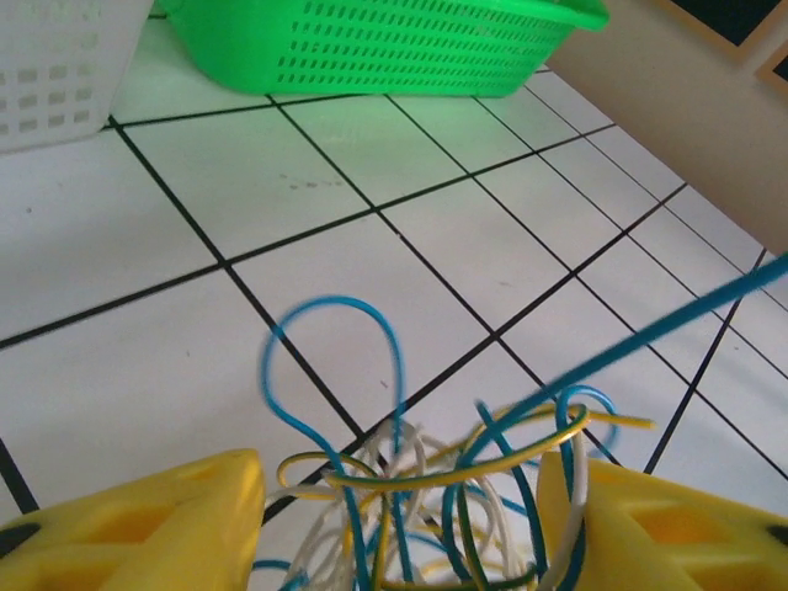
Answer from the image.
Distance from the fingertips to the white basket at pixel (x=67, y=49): 19 cm.
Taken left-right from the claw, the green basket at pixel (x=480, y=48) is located 6 cm to the right.
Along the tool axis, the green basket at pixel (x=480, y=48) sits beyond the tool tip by 33 cm.
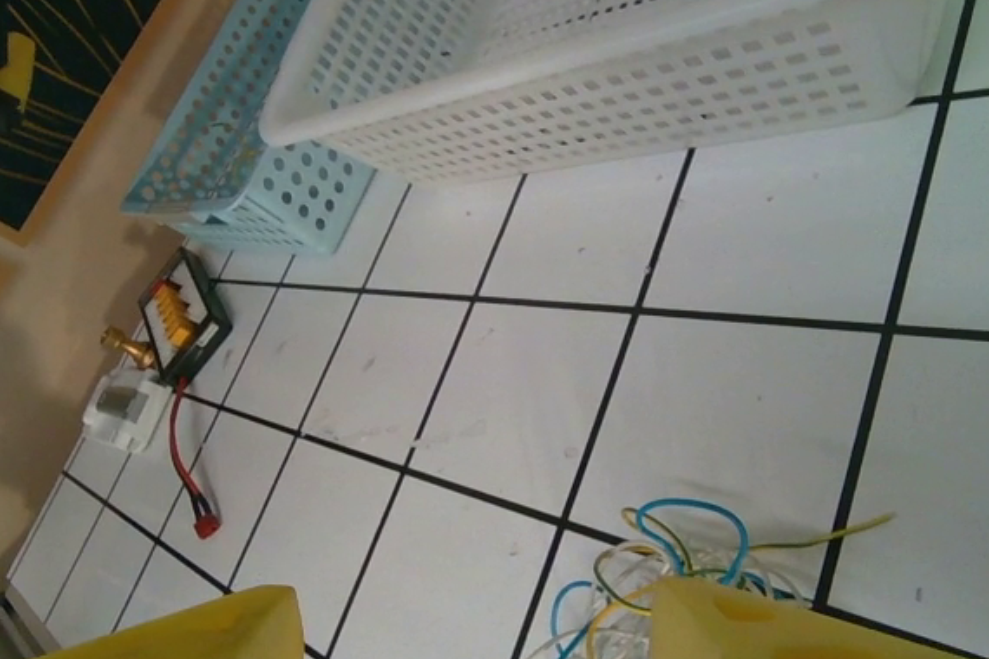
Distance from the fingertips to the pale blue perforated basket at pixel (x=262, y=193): 39 cm.
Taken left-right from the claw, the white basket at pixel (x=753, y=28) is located 9 cm to the right.
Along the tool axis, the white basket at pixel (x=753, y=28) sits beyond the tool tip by 18 cm.
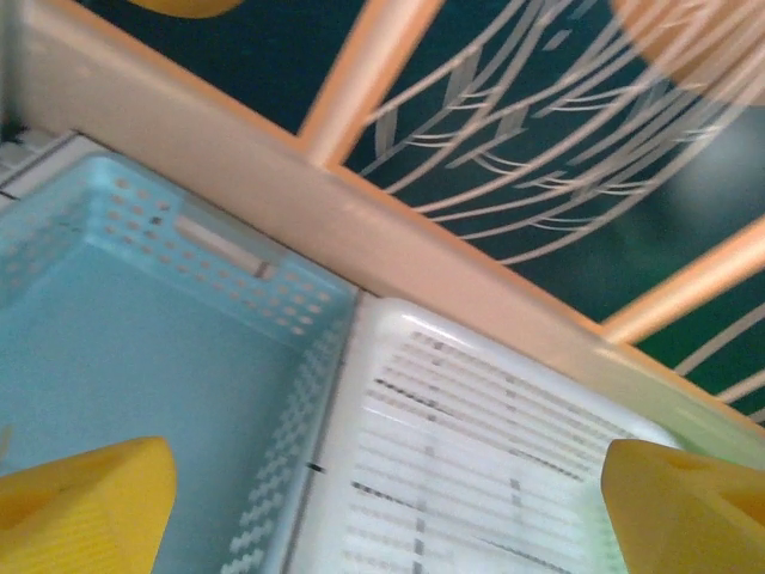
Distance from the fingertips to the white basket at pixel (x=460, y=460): 36 cm.
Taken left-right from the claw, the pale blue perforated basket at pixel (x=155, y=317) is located 17 cm to the left.
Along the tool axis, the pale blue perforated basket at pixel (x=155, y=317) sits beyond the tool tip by 24 cm.
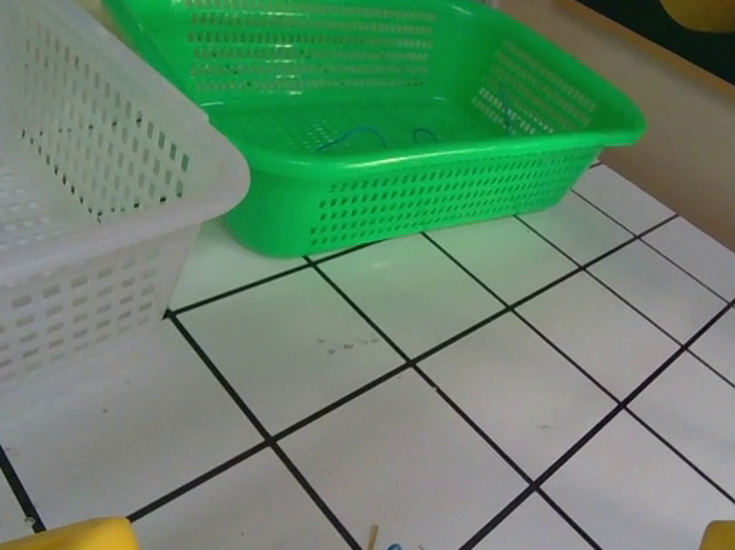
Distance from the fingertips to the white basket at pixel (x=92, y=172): 32 cm.
